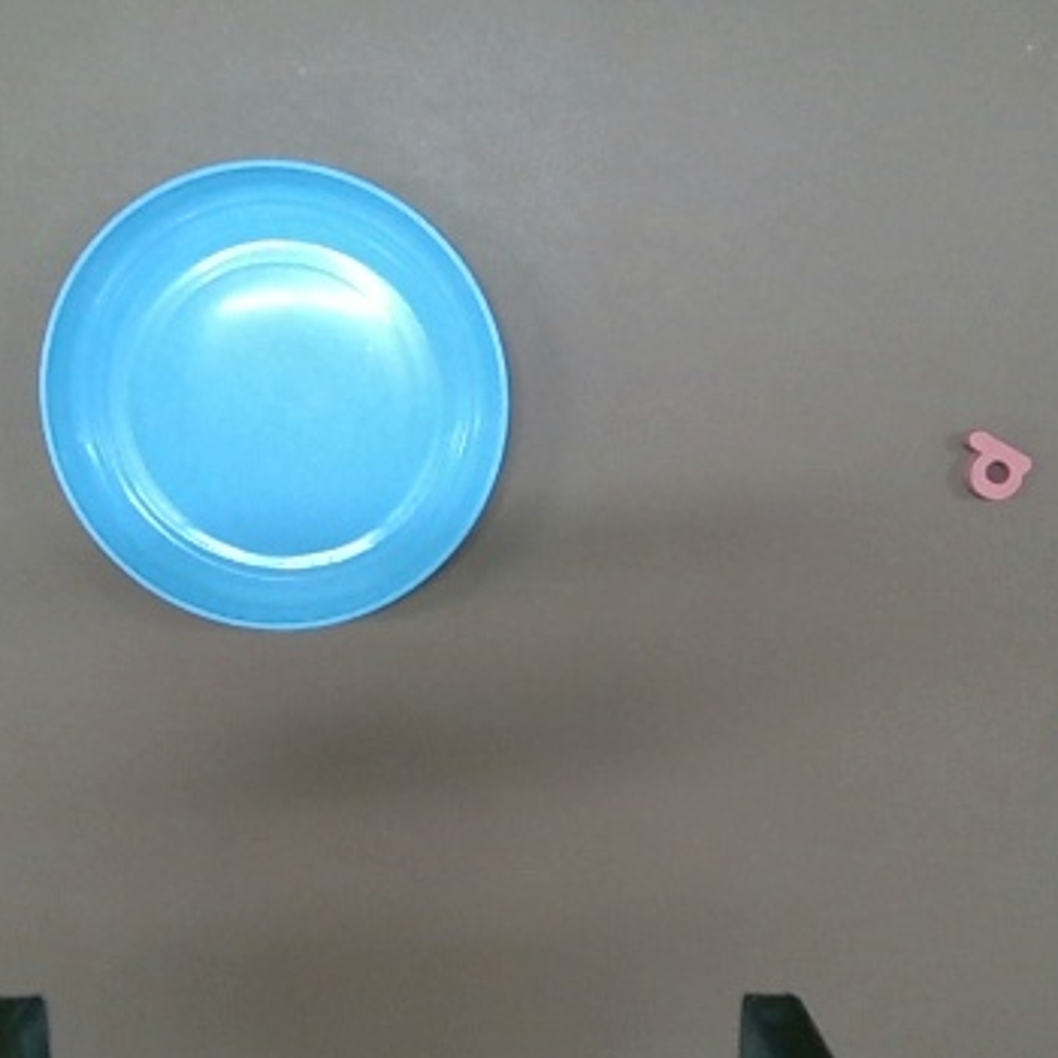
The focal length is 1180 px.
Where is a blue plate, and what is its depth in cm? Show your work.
Position in the image: (270, 370)
Edge pixels: (275, 161), (275, 627)
Size in the image = 627 - 161 = 466 px
True size ≈ 19.7 cm
Distance = focal length × true size / size in the image = 1180 × 19.7 / 466 = 49.9 cm
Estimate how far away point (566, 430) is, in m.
0.527
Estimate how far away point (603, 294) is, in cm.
51.5
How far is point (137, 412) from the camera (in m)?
0.514
